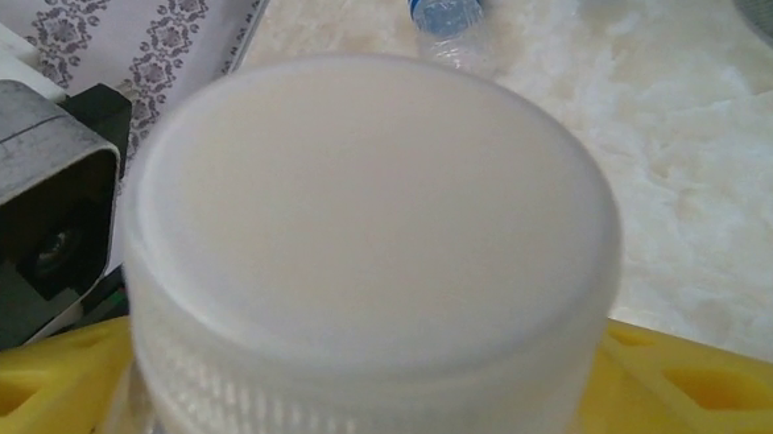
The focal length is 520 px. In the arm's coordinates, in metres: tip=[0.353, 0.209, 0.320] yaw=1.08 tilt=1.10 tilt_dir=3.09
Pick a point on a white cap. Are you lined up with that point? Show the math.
White cap: at (375, 203)
Going straight down, the gripper lands at: (687, 388)
Gap right in the image ≈ 0.023 m (as if seen from straight overhead; perspective puts the point's pixel left of the landing spot)
Gap up in the image ≈ 0.014 m
Image right, in the arm's axes = (cos(yaw), sin(yaw)) = (cos(1.08), sin(1.08)) = (0.471, 0.882)
Image up, in the arm's axes = (-sin(yaw), cos(yaw)) = (-0.882, 0.471)
Move = gap right × image right + gap up × image up = 0.023 × (0.471, 0.882) + 0.014 × (-0.882, 0.471) = (-0.002, 0.027) m
New position = tip + move = (0.353, 0.209) + (-0.002, 0.027) = (0.351, 0.236) m
Length of the move = √((-0.002)² + 0.027²) = 0.027 m
Lined up (within 0.02 m)? 0.027 ≥ 0.02, so no
